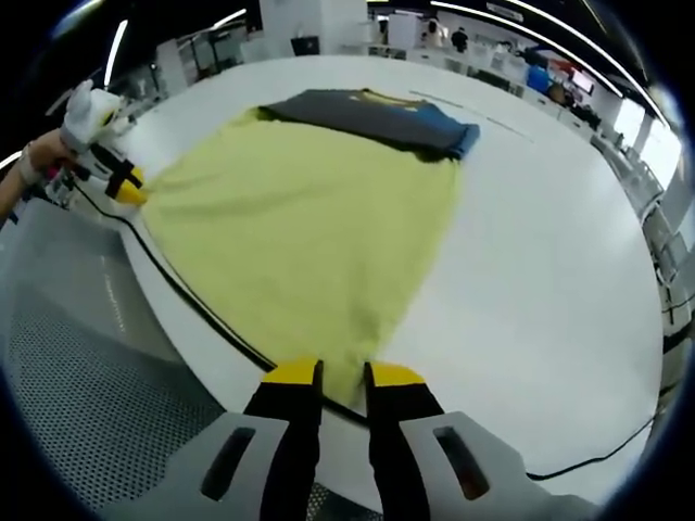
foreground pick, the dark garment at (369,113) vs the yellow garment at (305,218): yellow garment
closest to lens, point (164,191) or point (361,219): point (361,219)
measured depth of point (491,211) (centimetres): 18.0
